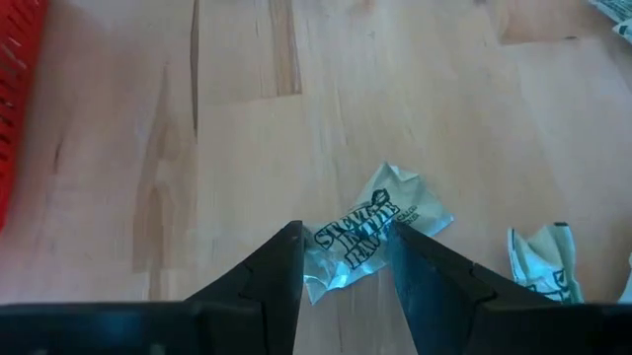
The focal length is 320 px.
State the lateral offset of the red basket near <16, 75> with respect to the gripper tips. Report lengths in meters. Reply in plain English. About 0.131 meters left, I think.
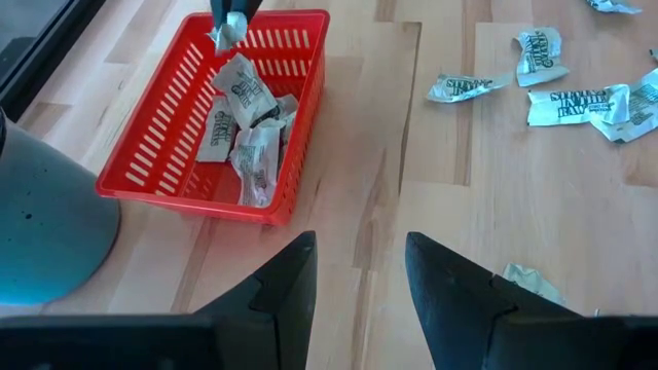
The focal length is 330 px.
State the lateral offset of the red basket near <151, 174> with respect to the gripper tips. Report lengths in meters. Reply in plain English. About 0.130 meters left, I think.
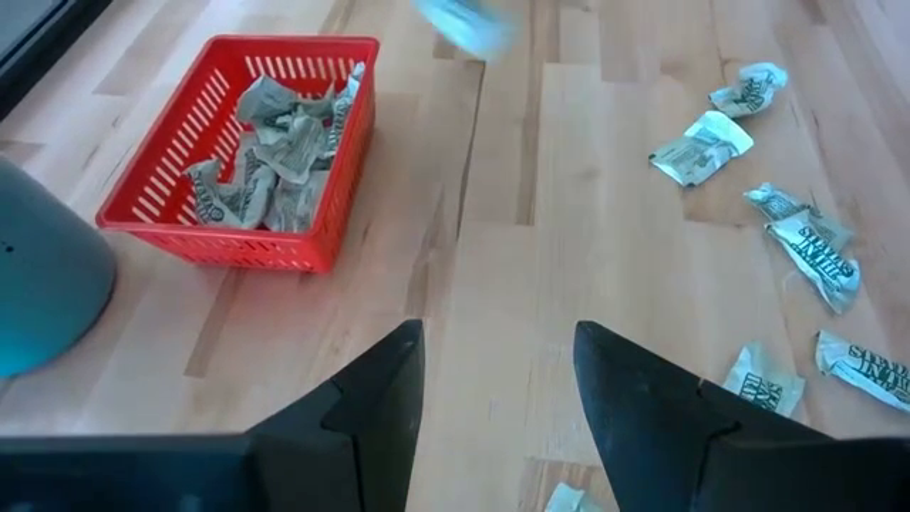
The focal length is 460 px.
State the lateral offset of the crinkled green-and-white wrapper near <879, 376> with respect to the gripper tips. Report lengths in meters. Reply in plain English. About 0.181 meters right, I think.
